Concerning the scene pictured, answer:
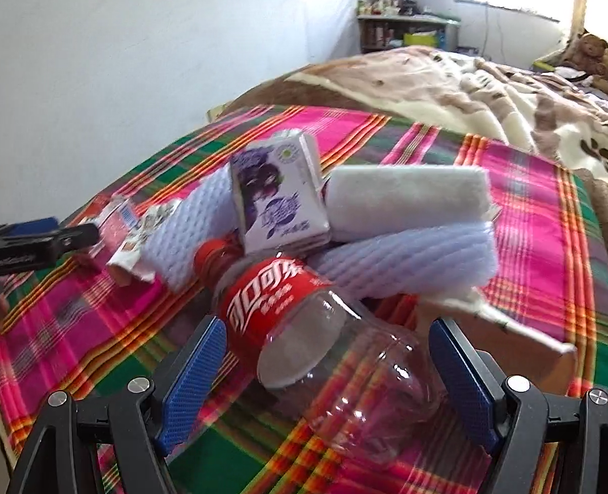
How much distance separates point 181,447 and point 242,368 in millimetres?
60

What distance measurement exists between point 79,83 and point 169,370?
1237mm

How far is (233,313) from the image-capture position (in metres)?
0.136

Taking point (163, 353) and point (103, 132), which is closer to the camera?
point (163, 353)

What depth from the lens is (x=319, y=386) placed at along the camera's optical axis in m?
0.119

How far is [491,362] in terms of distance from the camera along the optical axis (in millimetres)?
76

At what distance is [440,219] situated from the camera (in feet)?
0.493

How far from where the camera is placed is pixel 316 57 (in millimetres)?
1744

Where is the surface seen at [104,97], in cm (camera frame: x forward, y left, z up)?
(90.7, 77.2, 56.0)

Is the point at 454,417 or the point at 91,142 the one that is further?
the point at 91,142

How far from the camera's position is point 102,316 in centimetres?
20.3

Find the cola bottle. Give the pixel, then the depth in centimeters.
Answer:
(322,341), 12.3 centimeters

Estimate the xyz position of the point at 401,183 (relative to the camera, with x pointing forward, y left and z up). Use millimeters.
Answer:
(166, -54, 35)

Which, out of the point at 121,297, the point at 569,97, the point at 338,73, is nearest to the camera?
the point at 121,297

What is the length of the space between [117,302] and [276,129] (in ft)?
1.031

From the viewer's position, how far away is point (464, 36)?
1.824 metres

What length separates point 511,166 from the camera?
30.0 cm

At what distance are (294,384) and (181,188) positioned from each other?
0.281 m
